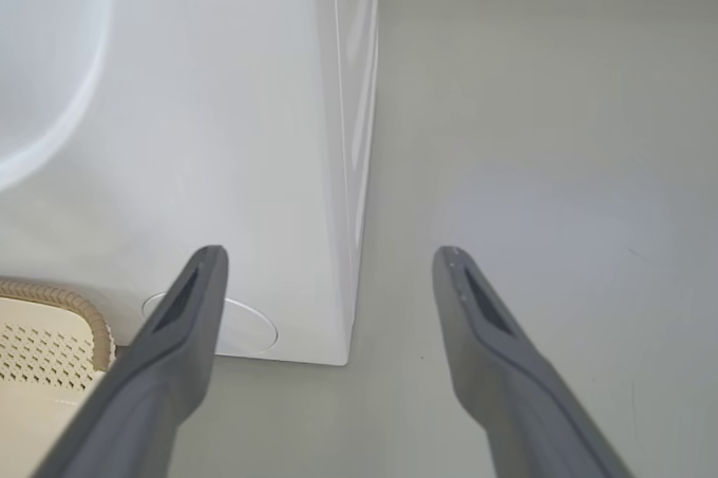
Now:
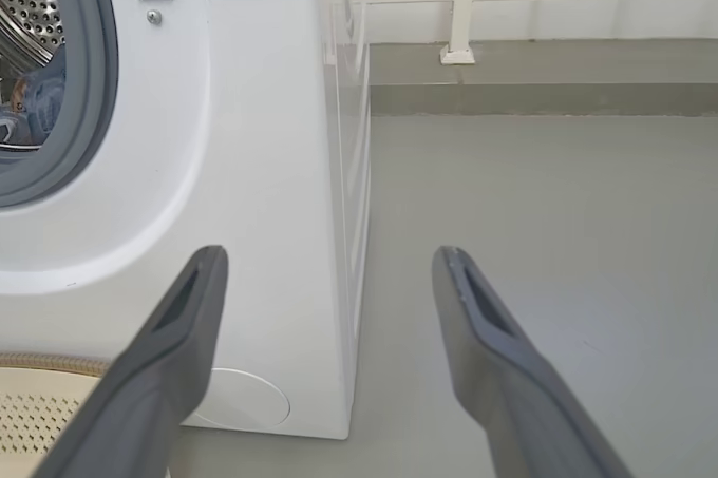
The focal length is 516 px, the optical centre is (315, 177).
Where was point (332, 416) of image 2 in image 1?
[327, 343]
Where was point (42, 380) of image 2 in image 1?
out of view
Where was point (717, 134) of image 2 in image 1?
out of view
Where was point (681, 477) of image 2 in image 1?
out of view
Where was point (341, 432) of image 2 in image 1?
[338, 358]
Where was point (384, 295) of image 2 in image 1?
[392, 193]
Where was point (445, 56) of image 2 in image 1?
out of view
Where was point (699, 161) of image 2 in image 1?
out of view
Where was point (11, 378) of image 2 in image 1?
out of view
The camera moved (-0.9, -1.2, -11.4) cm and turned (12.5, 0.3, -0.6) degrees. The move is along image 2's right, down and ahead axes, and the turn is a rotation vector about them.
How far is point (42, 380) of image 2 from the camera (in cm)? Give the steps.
Same point in image 1: out of view, so can't triangulate
Estimated depth ≈ 46.3 cm
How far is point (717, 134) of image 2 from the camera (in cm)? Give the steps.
Same point in image 1: out of view, so can't triangulate
Estimated depth ≈ 91.9 cm
